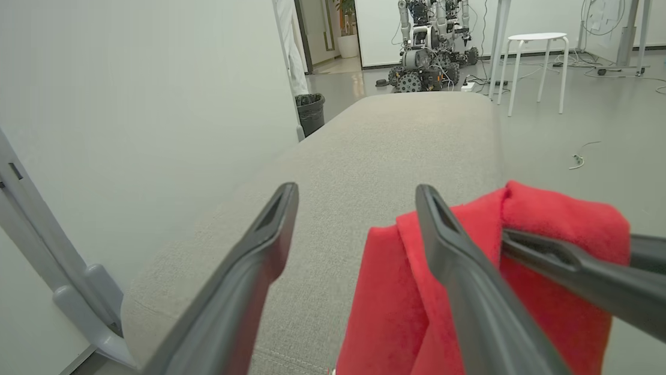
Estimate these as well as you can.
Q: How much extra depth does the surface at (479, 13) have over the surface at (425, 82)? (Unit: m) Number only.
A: 0.65
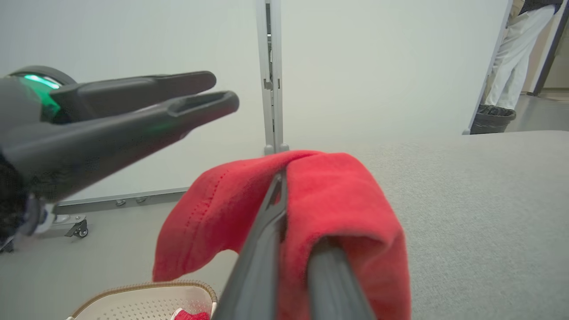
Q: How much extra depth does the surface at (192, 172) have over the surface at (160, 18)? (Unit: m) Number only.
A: 0.24
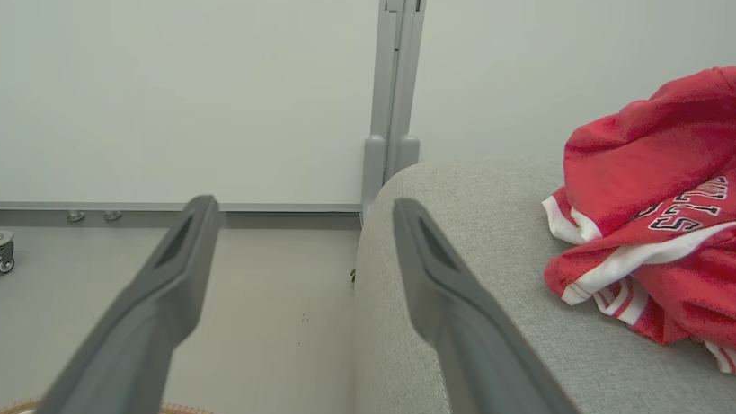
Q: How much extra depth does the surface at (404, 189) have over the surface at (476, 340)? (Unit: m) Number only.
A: 0.44
